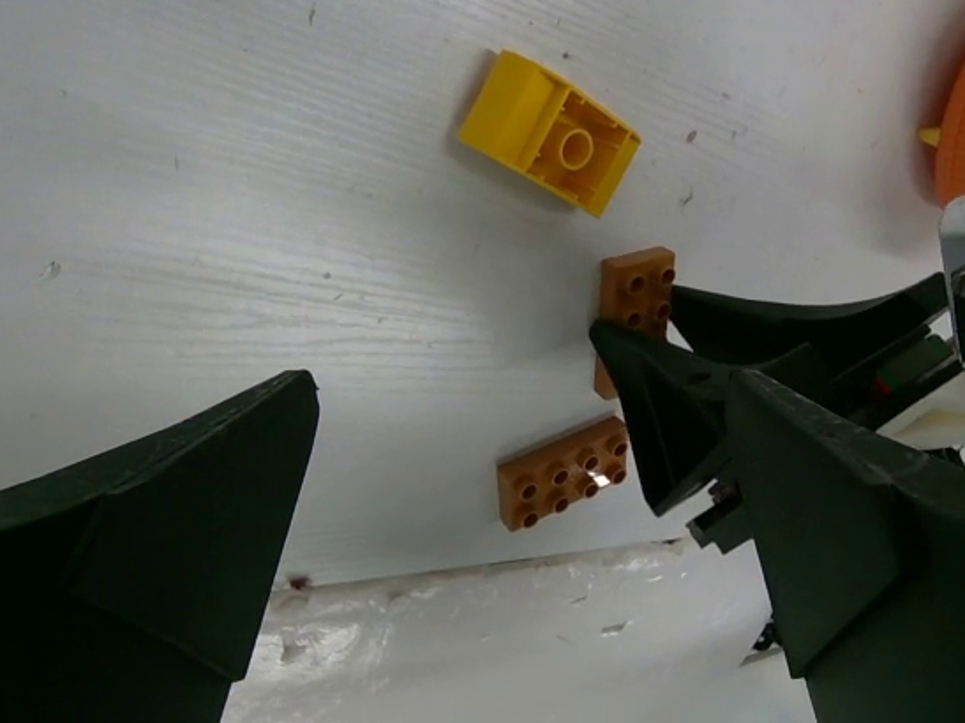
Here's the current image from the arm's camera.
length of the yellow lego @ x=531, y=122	5.7 cm
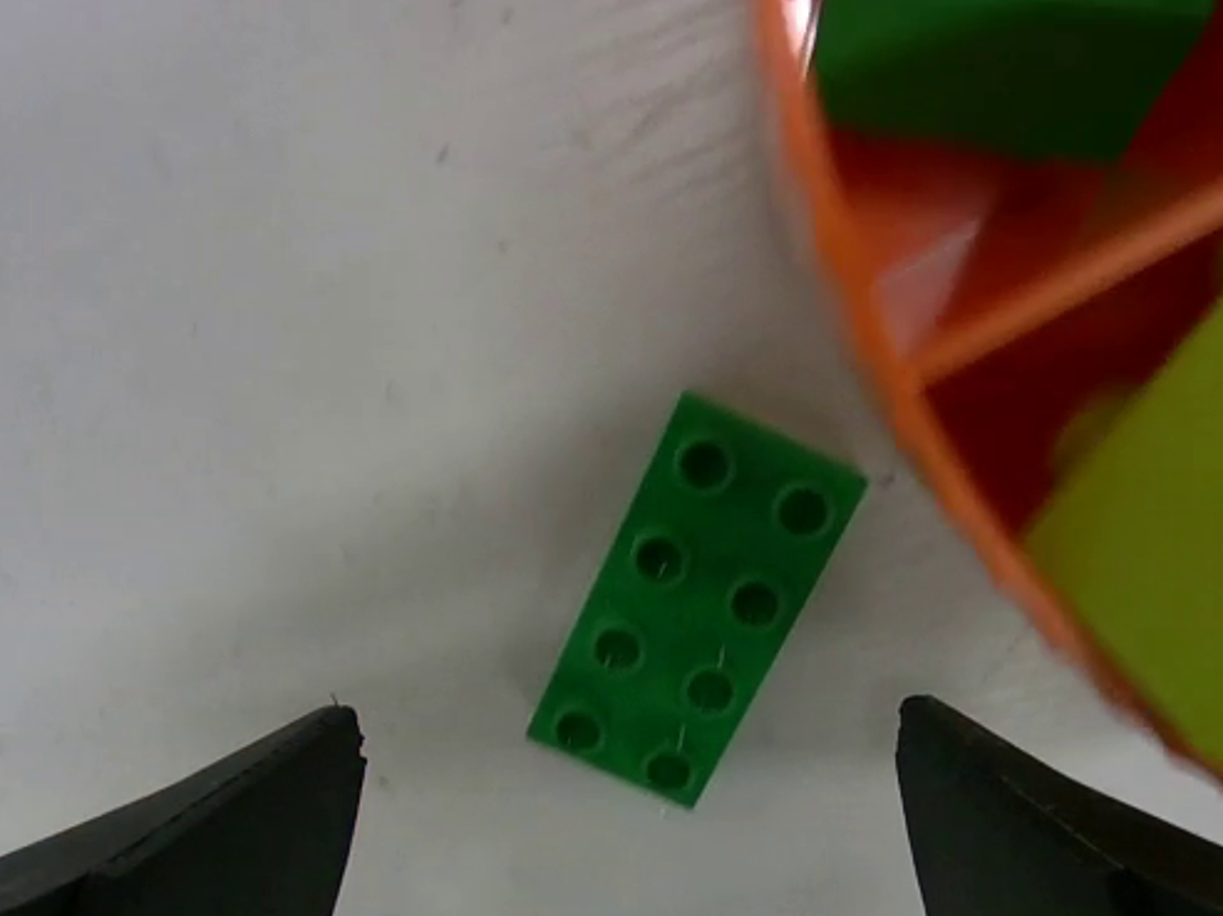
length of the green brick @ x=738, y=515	6.2 cm
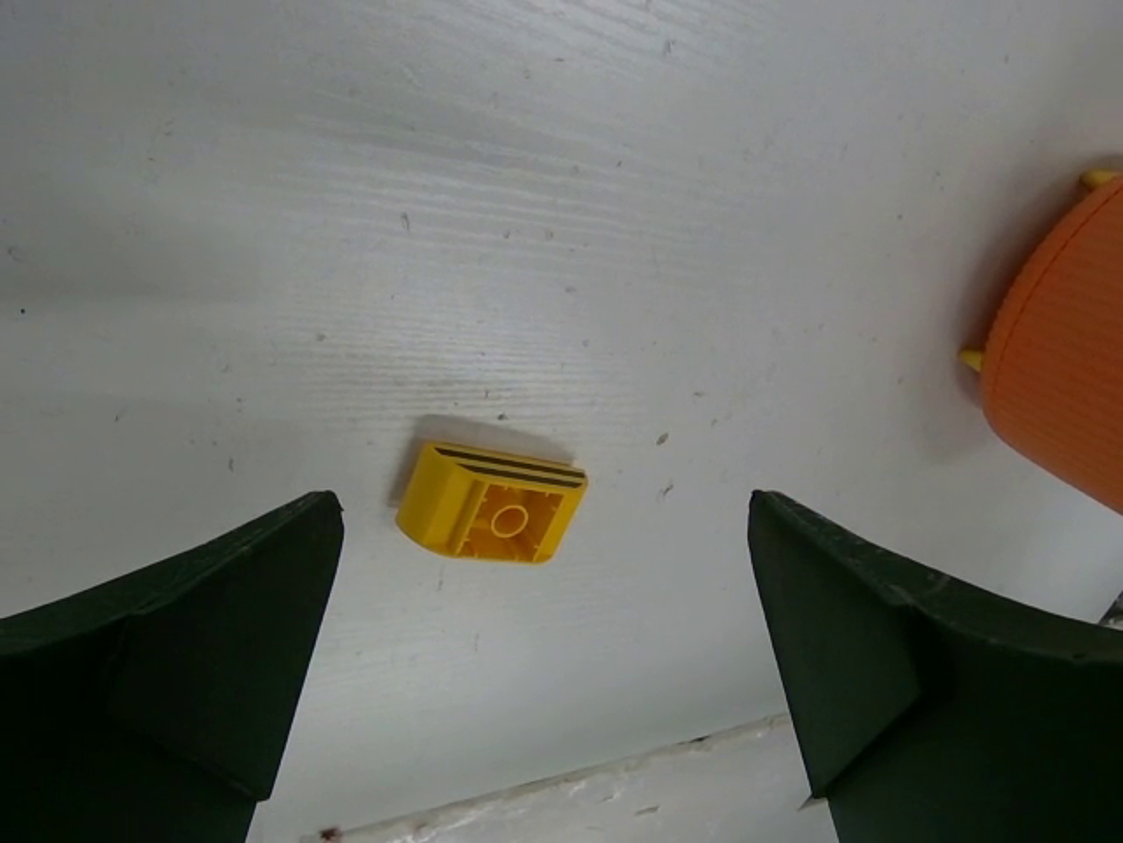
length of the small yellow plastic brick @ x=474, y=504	5.8 cm
